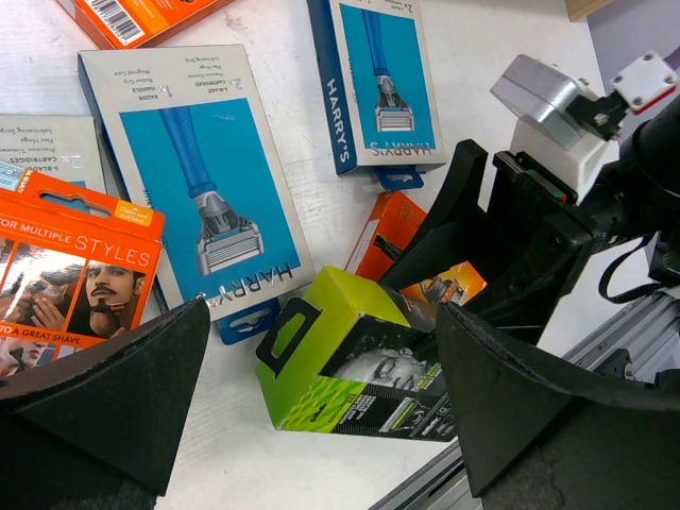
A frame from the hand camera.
Query: Tell me: right or left, which direction moves the gripper toward the box at 181,116?
Result: left
Query: To put the box at 181,116 at the orange pack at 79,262, which way in the frame must it move? Answer with up or down.
Result: down
Query: Hey, the gripper's getting a bit close to the orange pack — which way should it scoot sideways to back off?
Result: right
